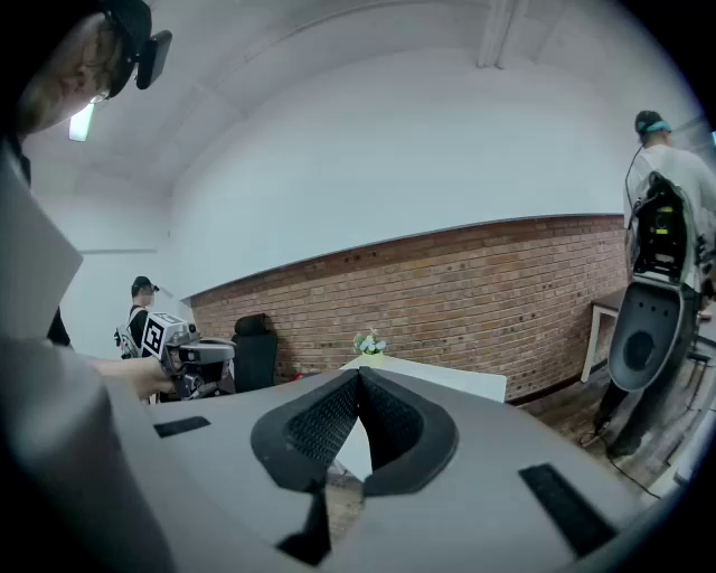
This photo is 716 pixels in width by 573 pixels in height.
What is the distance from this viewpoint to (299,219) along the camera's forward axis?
1041 millimetres

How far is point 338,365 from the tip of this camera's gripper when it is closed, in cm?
128.4

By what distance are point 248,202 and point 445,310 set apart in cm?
165.5

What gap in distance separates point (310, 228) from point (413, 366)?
1.008 m

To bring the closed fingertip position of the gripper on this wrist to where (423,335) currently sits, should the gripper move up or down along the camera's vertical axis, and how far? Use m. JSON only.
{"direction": "down", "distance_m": 0.268}

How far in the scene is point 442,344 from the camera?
1.040 meters

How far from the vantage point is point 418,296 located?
3.444ft

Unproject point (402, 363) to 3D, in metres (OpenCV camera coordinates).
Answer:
(0.236, 0.419, 0.872)

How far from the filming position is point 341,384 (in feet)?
0.259

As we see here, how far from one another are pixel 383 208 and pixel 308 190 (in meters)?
0.513

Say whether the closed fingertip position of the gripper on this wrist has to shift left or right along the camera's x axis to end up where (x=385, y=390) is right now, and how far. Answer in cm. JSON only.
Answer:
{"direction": "right", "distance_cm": 1.9}

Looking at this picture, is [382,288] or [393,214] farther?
[382,288]

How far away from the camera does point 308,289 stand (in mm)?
1241

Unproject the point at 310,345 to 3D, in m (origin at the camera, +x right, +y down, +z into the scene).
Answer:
(-0.392, 0.468, 1.295)

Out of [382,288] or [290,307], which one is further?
[290,307]

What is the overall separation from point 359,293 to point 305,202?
2.326 feet

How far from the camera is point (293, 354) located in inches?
53.28

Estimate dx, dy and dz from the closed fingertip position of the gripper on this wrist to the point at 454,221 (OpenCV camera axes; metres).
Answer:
(0.531, -0.415, 0.719)

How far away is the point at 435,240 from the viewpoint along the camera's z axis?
987mm

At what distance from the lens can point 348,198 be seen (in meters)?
0.949

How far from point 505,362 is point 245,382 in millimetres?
2019

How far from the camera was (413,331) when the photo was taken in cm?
108.0

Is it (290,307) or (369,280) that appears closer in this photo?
(369,280)

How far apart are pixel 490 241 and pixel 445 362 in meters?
0.854

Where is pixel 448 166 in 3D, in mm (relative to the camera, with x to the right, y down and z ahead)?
(511, -696, 790)
